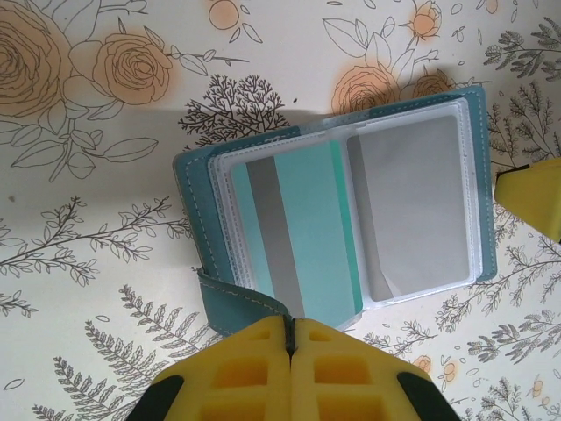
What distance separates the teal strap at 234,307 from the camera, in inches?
4.7in

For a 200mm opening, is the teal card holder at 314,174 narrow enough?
yes

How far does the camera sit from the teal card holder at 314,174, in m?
0.141m

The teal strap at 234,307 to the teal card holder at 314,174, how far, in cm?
6.1cm

